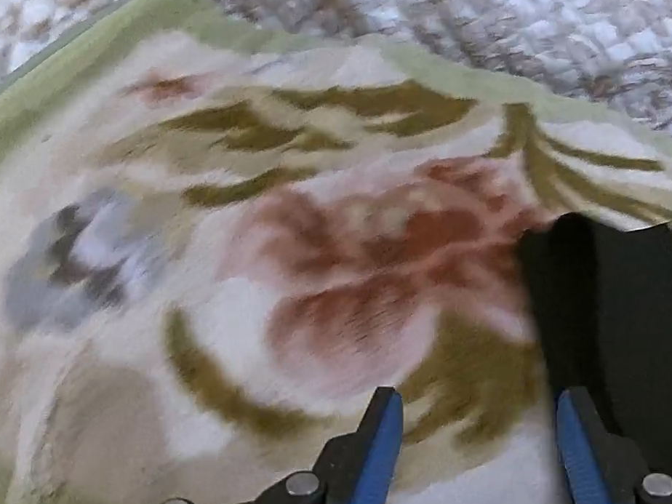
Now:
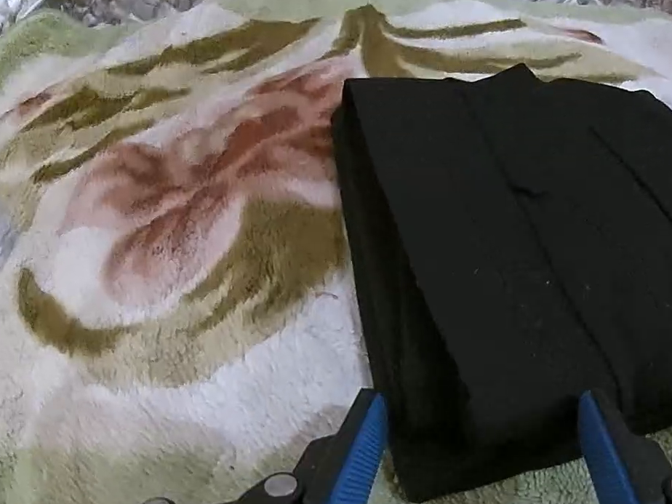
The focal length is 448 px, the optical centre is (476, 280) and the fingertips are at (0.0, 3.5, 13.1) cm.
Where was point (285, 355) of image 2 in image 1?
[495, 483]
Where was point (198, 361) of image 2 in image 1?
[409, 472]
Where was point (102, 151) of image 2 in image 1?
[267, 191]
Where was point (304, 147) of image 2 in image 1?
[494, 267]
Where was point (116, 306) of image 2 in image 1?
[290, 385]
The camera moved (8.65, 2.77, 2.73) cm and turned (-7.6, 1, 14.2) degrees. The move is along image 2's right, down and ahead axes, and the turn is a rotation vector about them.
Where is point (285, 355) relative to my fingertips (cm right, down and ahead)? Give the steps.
In image 1: (495, 483)
Lens distortion: too large to triangulate
Estimated depth ≈ 14.2 cm
Right of the camera ≈ -6.6 cm
Down from the camera ≈ 2.6 cm
From the fingertips = (right, down, depth) - fingertips = (-6.6, 2.6, 14.2) - (0.0, 3.5, 13.1) = (-6.6, -0.9, 1.1) cm
Between the fingers? no
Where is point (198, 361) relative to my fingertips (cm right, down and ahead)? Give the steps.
In image 1: (409, 472)
Lens distortion: too large to triangulate
Estimated depth ≈ 13.5 cm
Right of the camera ≈ -9.9 cm
Down from the camera ≈ 2.9 cm
From the fingertips = (right, down, depth) - fingertips = (-9.9, 2.9, 13.5) - (0.0, 3.5, 13.1) = (-9.9, -0.6, 0.4) cm
Between the fingers? no
